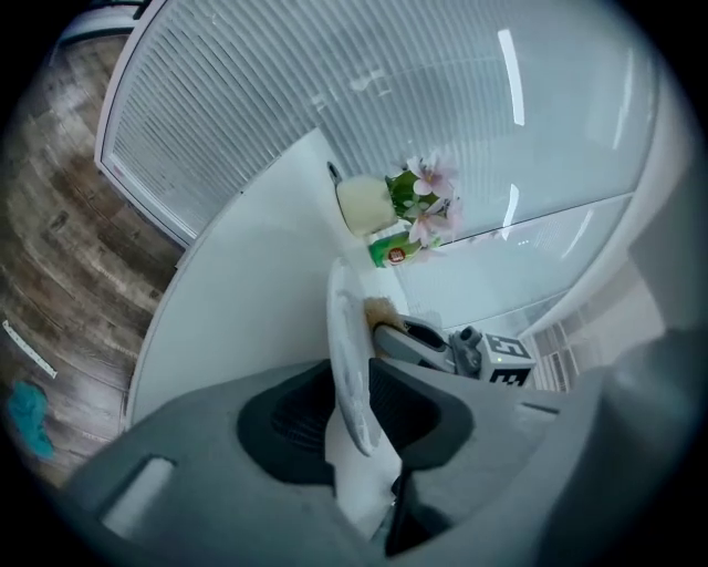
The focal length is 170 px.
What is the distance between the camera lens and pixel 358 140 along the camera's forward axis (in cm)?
32.1

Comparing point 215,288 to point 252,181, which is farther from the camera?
point 252,181

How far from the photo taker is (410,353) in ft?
0.566

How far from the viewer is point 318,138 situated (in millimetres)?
233

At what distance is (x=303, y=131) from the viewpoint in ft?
0.984

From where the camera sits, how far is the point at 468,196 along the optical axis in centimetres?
42.1

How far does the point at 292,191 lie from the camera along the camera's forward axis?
0.449 feet

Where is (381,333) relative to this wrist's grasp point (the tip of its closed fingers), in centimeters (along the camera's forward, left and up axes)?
(8.3, -2.5, -1.1)

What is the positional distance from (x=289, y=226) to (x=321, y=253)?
44 mm

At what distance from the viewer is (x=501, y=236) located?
51.9cm

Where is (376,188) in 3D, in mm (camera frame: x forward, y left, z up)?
(224, -34, 134)

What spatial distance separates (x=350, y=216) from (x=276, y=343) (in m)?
0.211

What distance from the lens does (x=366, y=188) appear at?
227 millimetres

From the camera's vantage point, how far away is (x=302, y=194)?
0.151 meters

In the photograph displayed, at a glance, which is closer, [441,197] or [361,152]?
[441,197]

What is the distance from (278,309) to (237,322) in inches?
1.07

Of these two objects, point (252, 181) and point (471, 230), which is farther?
point (471, 230)

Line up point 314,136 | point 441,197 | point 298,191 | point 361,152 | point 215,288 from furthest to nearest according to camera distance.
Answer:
1. point 361,152
2. point 314,136
3. point 441,197
4. point 298,191
5. point 215,288

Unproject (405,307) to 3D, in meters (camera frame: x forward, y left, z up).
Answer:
(0.768, -0.248, -0.128)

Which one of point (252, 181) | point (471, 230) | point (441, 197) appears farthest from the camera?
point (471, 230)

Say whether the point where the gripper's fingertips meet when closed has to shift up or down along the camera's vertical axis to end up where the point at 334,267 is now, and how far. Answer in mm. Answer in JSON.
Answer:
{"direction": "up", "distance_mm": 67}

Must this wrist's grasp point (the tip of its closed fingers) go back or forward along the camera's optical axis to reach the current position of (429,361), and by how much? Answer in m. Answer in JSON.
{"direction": "forward", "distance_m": 0.052}

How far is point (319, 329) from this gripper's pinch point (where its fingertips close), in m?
0.041

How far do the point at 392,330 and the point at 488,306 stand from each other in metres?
1.260

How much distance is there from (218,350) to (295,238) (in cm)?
9.4

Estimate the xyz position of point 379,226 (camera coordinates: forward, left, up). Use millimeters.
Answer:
(261, -43, 87)

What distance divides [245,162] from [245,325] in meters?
0.484
